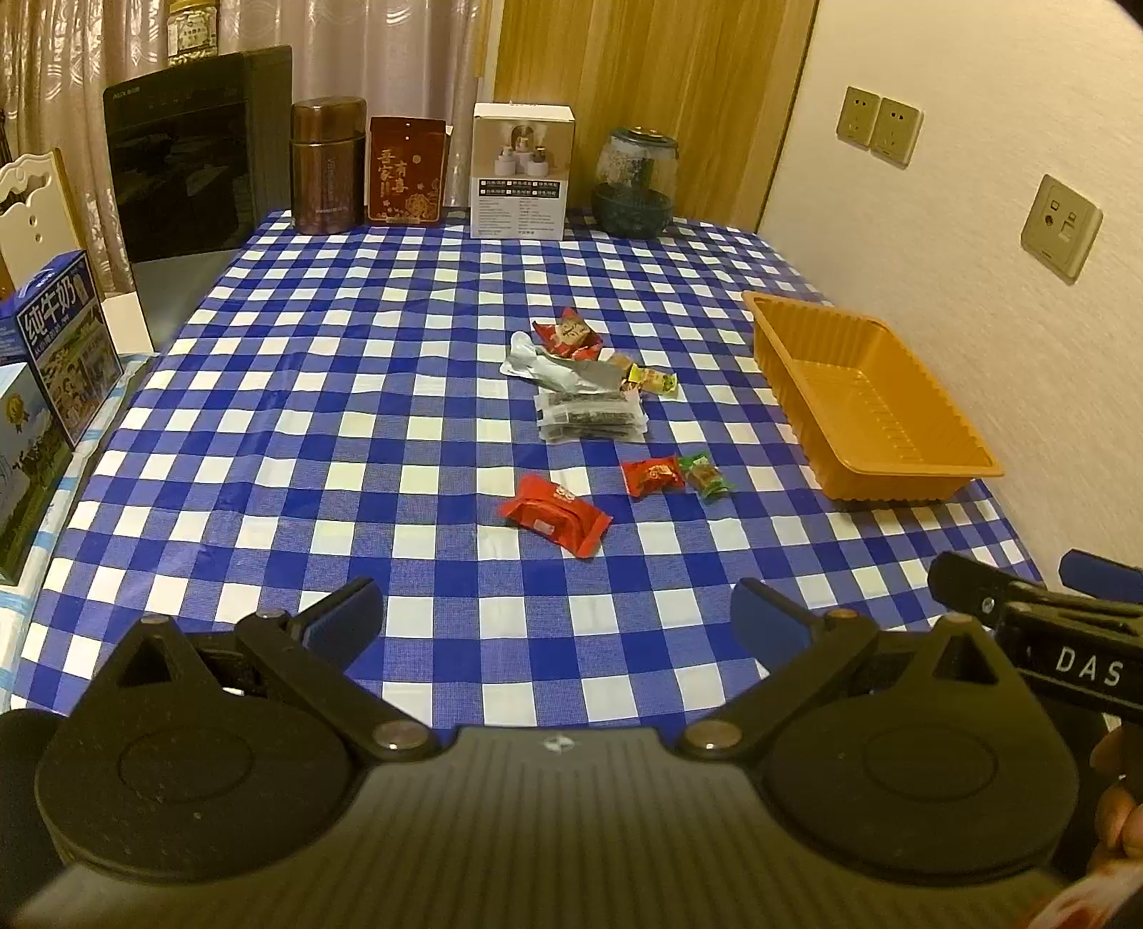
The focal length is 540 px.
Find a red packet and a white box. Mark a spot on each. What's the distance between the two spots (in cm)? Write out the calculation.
Red packet: pixel (554, 515), depth: about 34.2 cm
White box: pixel (522, 170), depth: about 63.8 cm
Gap across the image: about 41.6 cm
Depth gap = 63.8 - 34.2 = 29.6 cm
Distance = sqrt(gap across the image^2 + depth gap^2) = sqrt(41.6^2 + 29.6^2) = 51.1 cm
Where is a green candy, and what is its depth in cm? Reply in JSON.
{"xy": [704, 476], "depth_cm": 39.1}
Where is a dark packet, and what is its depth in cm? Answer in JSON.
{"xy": [590, 416], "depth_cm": 41.3}
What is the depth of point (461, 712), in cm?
25.6
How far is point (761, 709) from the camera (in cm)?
6.4
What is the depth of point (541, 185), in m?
0.66
